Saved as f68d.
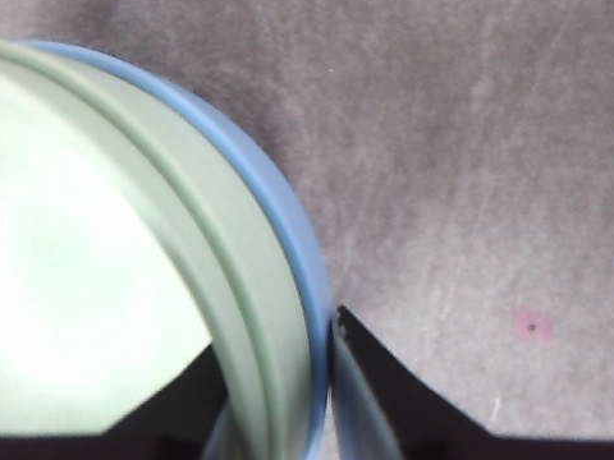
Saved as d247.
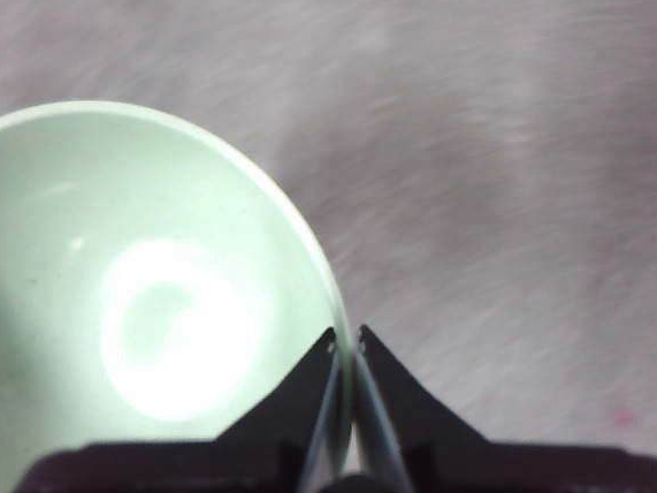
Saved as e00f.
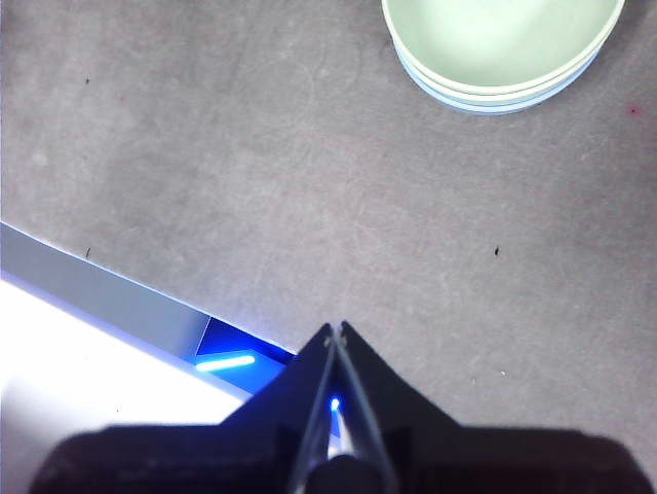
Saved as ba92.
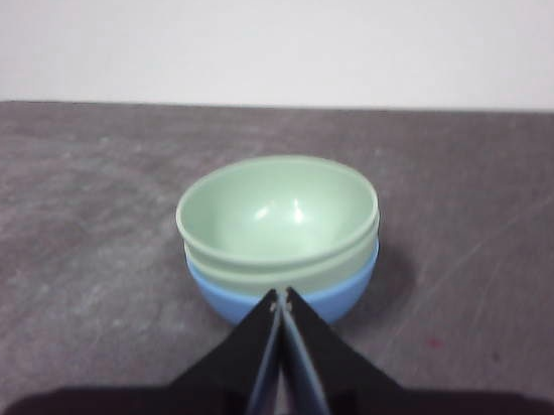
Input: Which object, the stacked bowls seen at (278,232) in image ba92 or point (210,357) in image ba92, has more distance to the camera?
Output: stacked bowls seen at (278,232) in image ba92
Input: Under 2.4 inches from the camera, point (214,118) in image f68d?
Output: No
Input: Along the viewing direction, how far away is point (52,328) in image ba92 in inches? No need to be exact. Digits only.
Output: 13
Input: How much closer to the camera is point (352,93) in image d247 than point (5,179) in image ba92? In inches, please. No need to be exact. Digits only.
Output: 12
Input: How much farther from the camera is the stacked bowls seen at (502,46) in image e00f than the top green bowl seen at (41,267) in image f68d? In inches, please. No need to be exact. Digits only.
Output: 8
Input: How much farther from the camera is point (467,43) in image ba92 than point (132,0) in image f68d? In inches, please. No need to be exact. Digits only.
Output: 19
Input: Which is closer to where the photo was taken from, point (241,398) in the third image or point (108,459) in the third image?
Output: point (108,459) in the third image
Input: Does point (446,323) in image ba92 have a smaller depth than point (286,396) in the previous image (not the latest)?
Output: No
